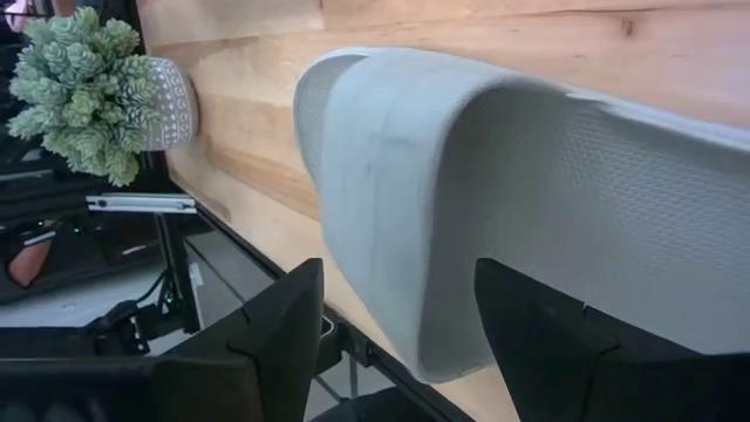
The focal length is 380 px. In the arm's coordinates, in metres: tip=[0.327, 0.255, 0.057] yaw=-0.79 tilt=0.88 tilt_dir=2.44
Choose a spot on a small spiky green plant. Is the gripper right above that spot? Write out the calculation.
Small spiky green plant: pixel (84, 86)
Where the gripper would land: (494, 228)
Error right in the image: about -0.337 m
Error up in the image: about 0.025 m
Image right, in the arm's axes = (cos(yaw), sin(yaw)) = (cos(-0.79), sin(-0.79)) = (0.704, -0.710)
Image up, in the arm's axes = (-sin(yaw), cos(yaw)) = (0.710, 0.704)
Move = error right * image right + error up * image up = -0.337 * (0.704, -0.710) + 0.025 * (0.710, 0.704) = (-0.219, 0.257) m
Goal = tip + move = (0.327, 0.255) + (-0.219, 0.257) = (0.108, 0.512) m
Length of the move = sqrt((-0.219)^2 + 0.257^2) = 0.338 m
Lined up (within 0.02 m)? 0.338 >= 0.02, so no
